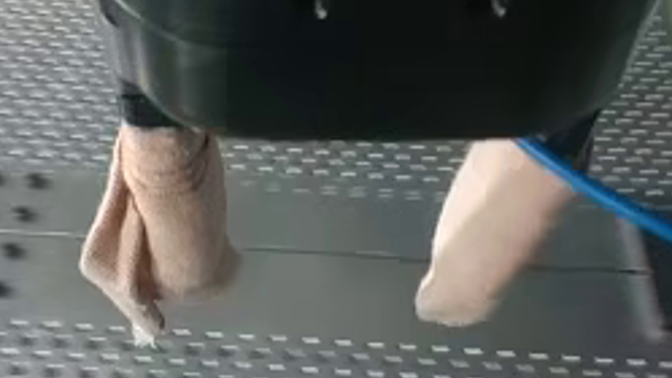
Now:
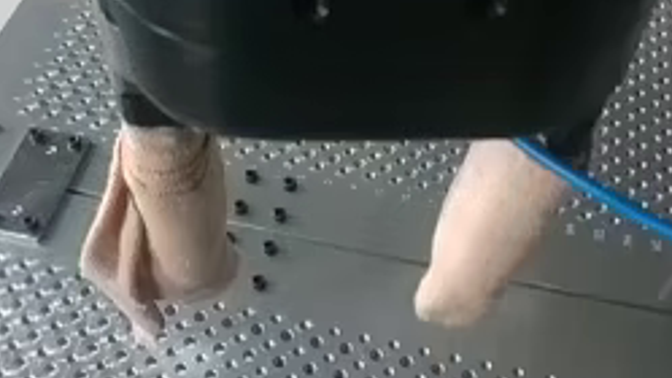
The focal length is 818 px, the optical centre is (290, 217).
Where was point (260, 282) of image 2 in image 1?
[0, 290]
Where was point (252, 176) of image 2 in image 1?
out of view
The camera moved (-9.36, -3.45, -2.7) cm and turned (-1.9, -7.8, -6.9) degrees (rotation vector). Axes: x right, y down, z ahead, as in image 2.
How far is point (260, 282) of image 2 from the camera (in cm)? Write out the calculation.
Same point in image 1: (0, 290)
Lens distortion: small
Corrected for the turn = (0, 290) rotated by (1.9, 7.8, 6.9) degrees = (116, 233)
Disparity in x = 116 - 260 = -144 px
Pixels from centre = 116 - 290 = -174 px
Depth = (focal length · move right - pixels from centre · move ahead) / disparity = (818 · (-9.36) - (-174) · (-2.7)) / (-144) = (-7656.48 - 469.8) / (-144) = -8126.28 / (-144) = 56.4 cm
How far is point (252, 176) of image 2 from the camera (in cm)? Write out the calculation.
Same point in image 1: out of view, so can't triangulate
Depth by eye ≈ 62.5 cm
